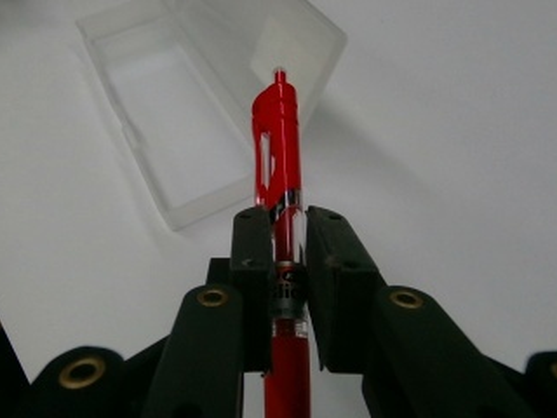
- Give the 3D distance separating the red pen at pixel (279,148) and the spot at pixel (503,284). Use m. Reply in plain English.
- Best guess: 0.151 metres.
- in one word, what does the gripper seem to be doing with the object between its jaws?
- grasping
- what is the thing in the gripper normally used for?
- it's normally used for writing.
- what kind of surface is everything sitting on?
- it's a plain white, smooth-looking surface.
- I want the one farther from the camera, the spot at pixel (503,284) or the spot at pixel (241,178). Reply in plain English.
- The spot at pixel (241,178), I'd say.
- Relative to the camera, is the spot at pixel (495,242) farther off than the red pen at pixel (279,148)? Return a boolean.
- True
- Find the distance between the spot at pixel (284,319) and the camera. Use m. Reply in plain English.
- About 0.087 metres.
